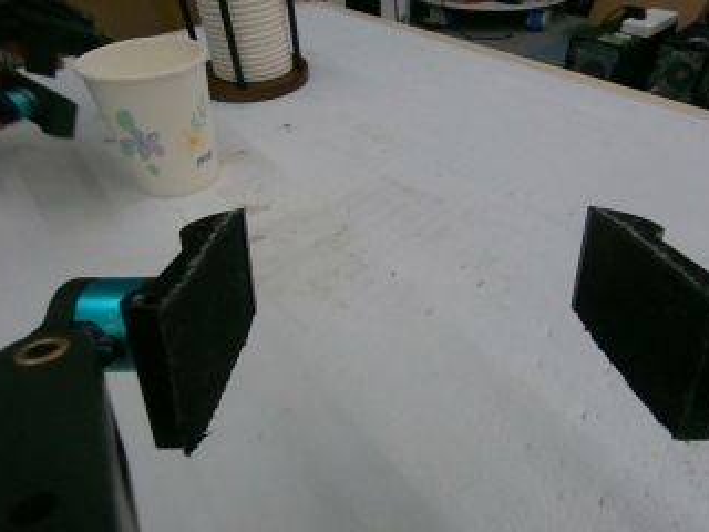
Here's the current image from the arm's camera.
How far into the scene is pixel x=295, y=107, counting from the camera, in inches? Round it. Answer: 16 inches
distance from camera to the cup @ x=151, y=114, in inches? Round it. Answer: 11 inches
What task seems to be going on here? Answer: Probably handling a paper cup
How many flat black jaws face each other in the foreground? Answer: Two
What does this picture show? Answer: An open black gripper is held over a scuffed white table, with a flower-patterned paper cup and a rack holding a white ribbed stack behind it.
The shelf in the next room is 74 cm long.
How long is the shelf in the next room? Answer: 74 cm
